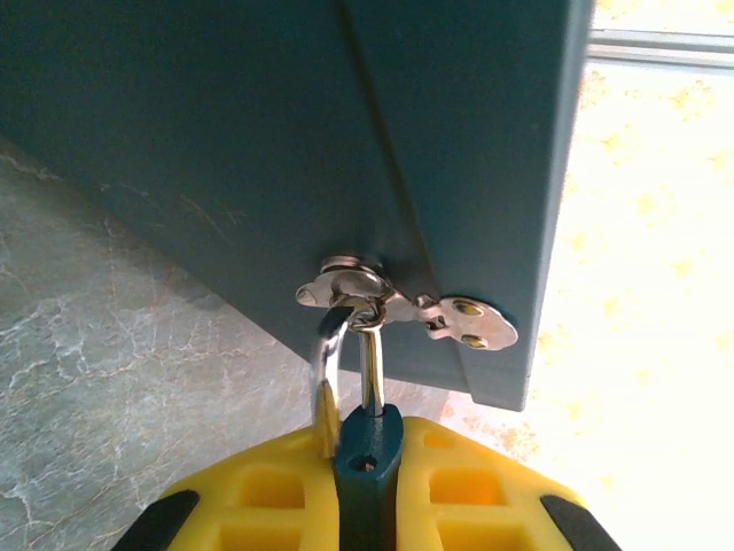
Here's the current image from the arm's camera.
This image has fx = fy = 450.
For this image, is the blue tin seen at x=229, y=138 less than 110 mm away from the camera? yes
Please determine whether pixel x=622, y=363 is closer to the camera than the silver hasp seen at x=459, y=321. no
Less than 200 mm between the lens and the teal padlock seen at x=369, y=471? yes
Where along the depth axis is pixel x=427, y=231, counting from the camera? Looking through the camera, pixel x=427, y=231 is about 58 mm away.
From where this photo was taken, how far away is pixel x=225, y=316? The camera is separated from pixel x=225, y=316 by 158 mm.
Pixel x=629, y=231 — depth? The distance between the lens and pixel x=629, y=231 is 588 mm.
